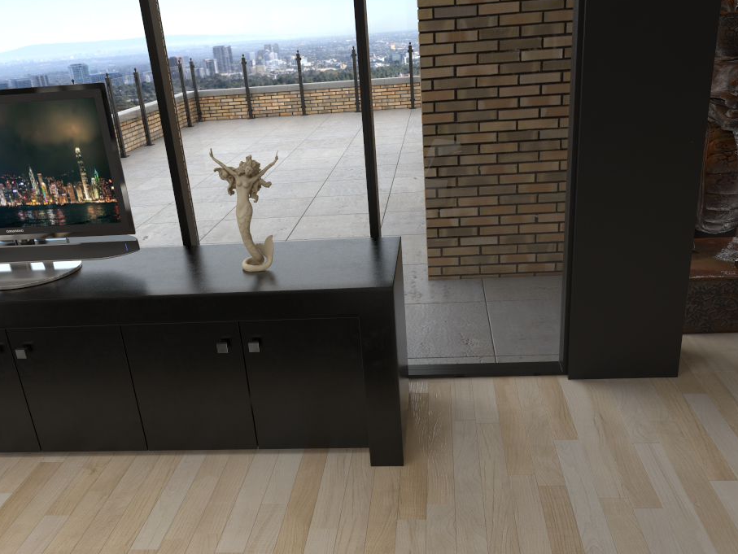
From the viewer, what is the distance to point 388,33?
2971mm

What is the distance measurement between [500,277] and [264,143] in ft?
3.93

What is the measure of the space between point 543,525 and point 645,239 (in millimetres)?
1349

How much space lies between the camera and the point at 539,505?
244 centimetres

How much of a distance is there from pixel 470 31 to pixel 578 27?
411 mm

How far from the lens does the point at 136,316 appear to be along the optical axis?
2608mm

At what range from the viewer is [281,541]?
2359 millimetres

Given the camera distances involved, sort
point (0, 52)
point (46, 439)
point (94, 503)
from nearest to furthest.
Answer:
point (94, 503) < point (46, 439) < point (0, 52)

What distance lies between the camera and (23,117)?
271 centimetres

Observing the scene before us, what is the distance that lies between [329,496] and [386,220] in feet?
4.12

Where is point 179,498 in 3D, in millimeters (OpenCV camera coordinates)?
(-710, 827, 2631)

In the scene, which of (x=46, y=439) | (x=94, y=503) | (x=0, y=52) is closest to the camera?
(x=94, y=503)

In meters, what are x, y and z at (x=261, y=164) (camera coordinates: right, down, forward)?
(-0.47, -0.49, 3.19)

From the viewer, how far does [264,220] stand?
10.7 feet

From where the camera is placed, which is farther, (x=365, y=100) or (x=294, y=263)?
(x=365, y=100)

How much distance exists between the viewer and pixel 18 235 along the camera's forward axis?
2.87m

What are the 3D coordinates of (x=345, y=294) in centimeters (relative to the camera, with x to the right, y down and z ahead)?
(-8, 6, 251)

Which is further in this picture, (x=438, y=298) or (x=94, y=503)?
(x=438, y=298)

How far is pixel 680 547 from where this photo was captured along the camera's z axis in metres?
2.20

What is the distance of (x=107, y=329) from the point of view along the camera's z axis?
2733 millimetres

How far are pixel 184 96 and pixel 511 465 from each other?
6.68 ft

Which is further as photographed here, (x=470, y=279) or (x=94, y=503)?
(x=470, y=279)

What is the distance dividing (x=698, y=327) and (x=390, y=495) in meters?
2.01
